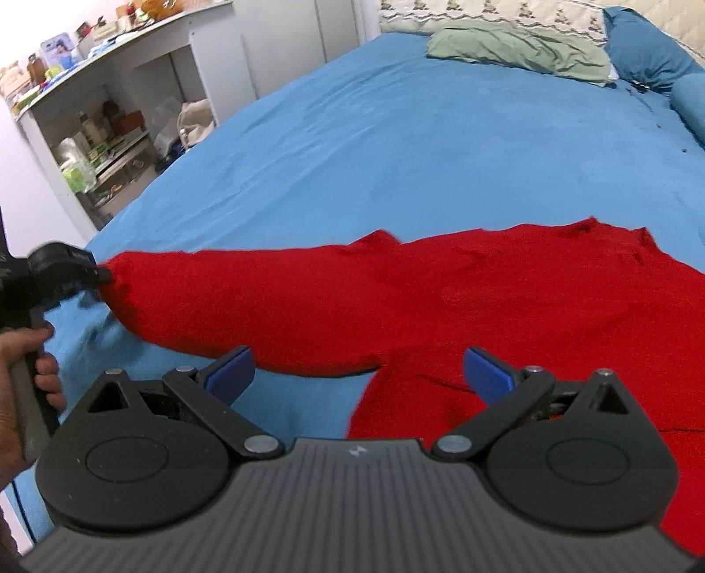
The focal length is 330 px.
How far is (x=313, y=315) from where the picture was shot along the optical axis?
27.3 centimetres

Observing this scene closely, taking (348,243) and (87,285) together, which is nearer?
(87,285)

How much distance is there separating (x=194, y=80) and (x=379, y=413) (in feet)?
3.13

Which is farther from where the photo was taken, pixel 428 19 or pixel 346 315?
pixel 428 19

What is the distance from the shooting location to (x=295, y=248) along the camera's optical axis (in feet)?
1.12

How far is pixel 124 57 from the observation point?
65.8 centimetres

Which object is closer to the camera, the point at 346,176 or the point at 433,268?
the point at 433,268

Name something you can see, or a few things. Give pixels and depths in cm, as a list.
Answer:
- green pillow [520,49]: 73.3 cm
- red knit sweater [507,300]: 26.2 cm
- blue bed sheet [418,154]: 44.5 cm

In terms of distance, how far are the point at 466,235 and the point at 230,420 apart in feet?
0.99

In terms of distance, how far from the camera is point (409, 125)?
51.2 centimetres

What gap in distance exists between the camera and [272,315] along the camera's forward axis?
0.27 m

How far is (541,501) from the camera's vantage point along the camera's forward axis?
0.123 feet

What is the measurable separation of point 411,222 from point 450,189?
0.08m

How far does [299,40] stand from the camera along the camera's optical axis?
98.5cm

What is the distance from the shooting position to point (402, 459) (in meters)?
0.05

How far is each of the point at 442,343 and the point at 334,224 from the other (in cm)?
18.3

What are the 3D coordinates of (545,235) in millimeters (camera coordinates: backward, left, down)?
(-305, -200, -46)

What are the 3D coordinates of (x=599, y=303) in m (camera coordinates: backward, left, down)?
(-0.240, -0.222, 0.023)
